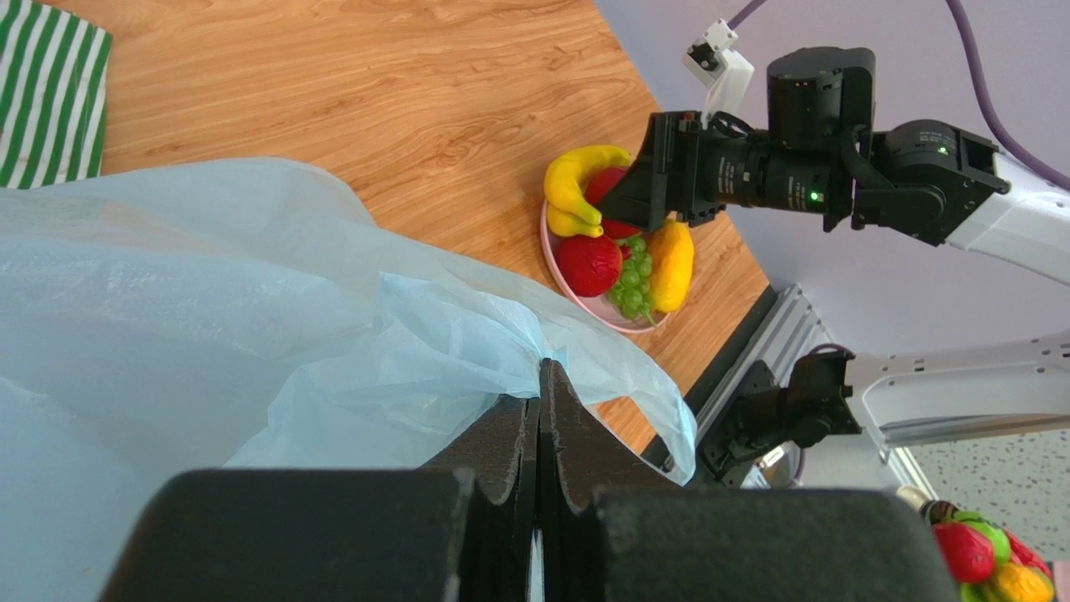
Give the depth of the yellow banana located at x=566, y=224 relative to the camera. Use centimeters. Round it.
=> 53 cm.
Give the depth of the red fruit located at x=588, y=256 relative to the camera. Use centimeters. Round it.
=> 52 cm.
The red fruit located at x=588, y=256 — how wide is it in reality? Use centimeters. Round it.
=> 6 cm.
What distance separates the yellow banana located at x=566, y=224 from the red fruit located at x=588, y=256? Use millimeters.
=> 38 mm.
